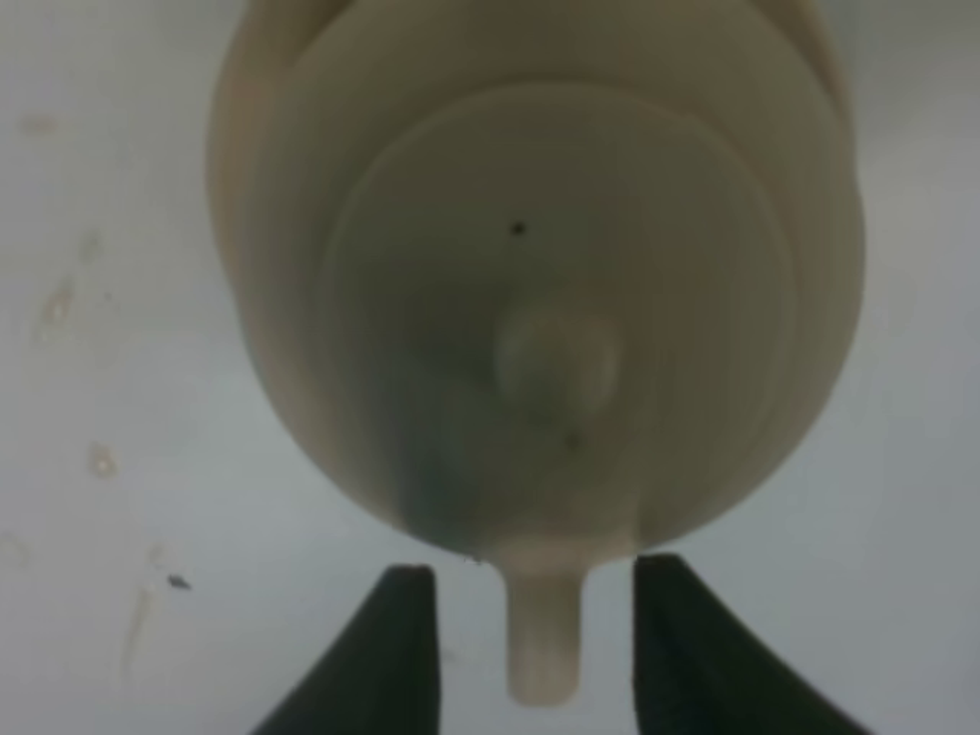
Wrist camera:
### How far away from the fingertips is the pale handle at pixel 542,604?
Estimated at 0.7 centimetres.

